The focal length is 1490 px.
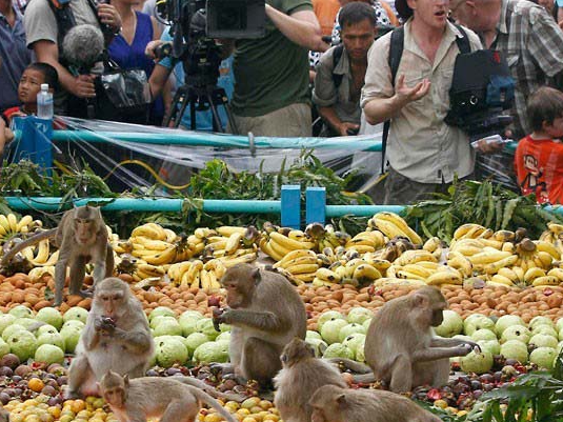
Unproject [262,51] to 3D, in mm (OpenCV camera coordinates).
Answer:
(-168, -1419, 13166)

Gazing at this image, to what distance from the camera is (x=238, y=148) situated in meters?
12.8

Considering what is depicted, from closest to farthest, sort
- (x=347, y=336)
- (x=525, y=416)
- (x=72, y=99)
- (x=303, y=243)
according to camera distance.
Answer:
(x=525, y=416)
(x=347, y=336)
(x=303, y=243)
(x=72, y=99)

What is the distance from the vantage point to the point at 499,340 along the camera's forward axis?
892 centimetres

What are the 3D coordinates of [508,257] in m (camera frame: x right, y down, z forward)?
(1.64, 0.33, 10.72)

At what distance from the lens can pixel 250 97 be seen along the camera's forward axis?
43.9 feet

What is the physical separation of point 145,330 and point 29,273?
3.17 m

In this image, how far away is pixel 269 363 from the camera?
25.5 ft

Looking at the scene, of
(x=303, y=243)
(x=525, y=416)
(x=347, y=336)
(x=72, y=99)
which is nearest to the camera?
(x=525, y=416)

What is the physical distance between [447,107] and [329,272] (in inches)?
76.5

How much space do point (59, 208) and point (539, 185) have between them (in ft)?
12.7

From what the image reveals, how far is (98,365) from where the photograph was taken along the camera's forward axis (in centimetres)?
750

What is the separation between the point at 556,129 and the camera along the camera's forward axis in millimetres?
11893

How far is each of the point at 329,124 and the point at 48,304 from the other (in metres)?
4.55

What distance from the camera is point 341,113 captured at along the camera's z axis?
13415 mm

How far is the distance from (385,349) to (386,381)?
173 mm

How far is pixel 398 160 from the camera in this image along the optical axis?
39.1 feet

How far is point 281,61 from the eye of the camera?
43.2 feet

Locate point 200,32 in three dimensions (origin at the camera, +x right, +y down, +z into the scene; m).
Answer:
(-0.70, -1.55, 12.81)

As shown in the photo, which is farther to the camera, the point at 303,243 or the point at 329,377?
the point at 303,243

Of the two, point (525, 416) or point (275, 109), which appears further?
point (275, 109)

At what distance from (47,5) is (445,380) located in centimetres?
635

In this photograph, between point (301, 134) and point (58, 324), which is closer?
point (58, 324)
